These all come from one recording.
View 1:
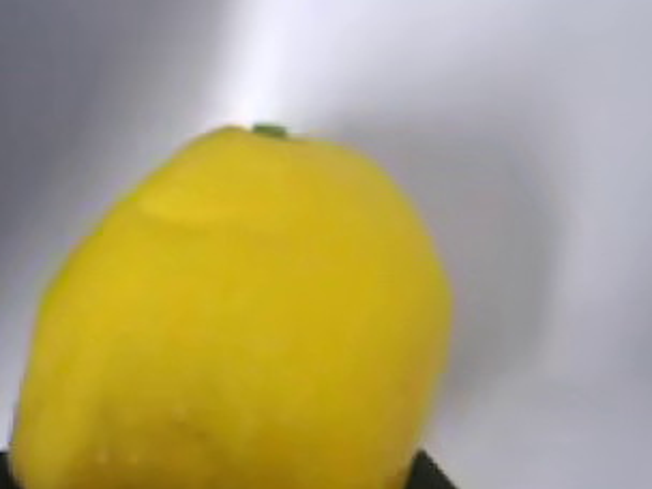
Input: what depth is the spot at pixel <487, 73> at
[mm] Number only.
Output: 153
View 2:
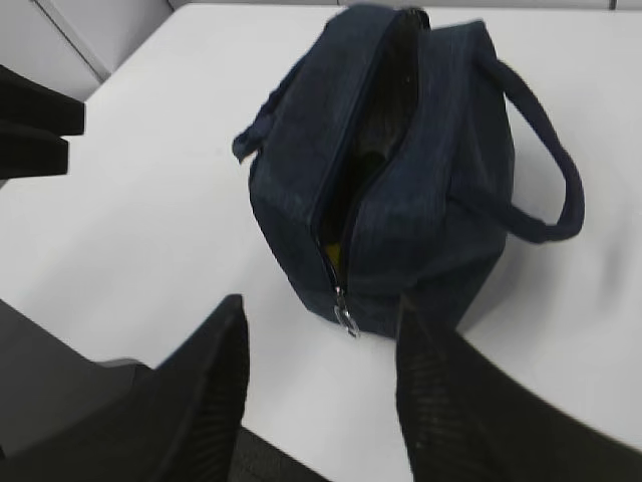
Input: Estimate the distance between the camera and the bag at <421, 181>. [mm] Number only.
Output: 275
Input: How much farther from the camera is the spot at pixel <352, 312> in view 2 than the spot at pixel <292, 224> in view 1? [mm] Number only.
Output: 257
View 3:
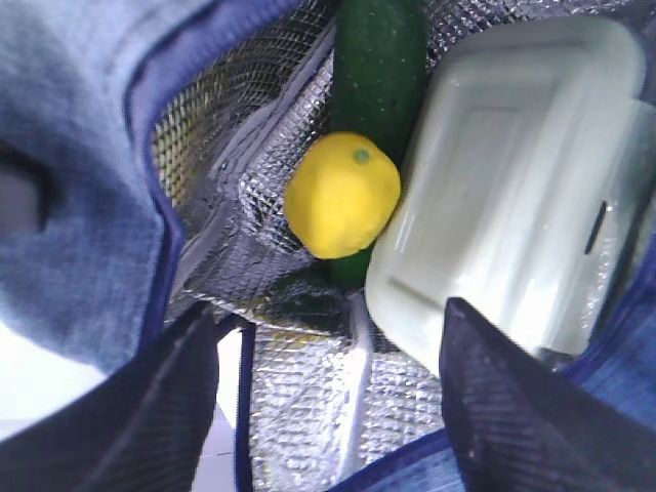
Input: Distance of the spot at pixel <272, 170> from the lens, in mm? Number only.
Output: 277
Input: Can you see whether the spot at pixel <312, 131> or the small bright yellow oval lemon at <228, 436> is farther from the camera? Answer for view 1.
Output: spot at pixel <312, 131>
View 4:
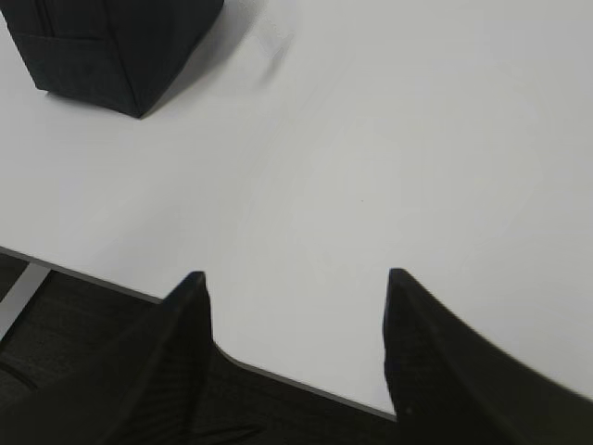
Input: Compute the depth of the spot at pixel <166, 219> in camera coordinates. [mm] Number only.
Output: 396
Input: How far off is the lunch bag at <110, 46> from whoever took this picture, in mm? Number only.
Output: 400
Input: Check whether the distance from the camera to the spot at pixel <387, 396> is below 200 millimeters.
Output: nope
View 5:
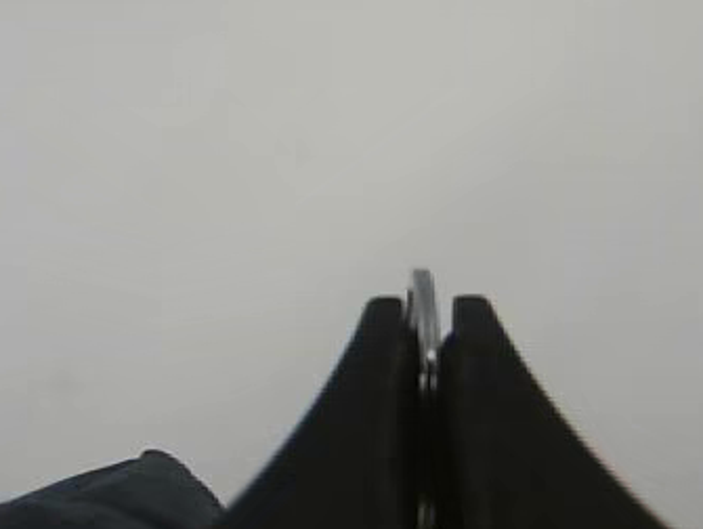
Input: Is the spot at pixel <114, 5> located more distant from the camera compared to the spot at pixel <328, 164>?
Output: yep
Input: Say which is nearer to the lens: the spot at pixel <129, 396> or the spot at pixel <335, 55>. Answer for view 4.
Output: spot at pixel <129, 396>
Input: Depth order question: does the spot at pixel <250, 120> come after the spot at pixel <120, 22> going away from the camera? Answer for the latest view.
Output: nope
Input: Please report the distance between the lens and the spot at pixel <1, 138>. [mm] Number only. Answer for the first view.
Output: 169
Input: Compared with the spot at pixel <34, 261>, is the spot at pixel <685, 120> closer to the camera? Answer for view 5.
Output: yep
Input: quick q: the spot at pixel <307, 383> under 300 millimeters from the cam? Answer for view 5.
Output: nope
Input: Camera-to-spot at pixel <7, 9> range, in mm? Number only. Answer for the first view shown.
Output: 165
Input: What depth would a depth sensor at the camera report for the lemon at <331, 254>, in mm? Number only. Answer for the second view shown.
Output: 319
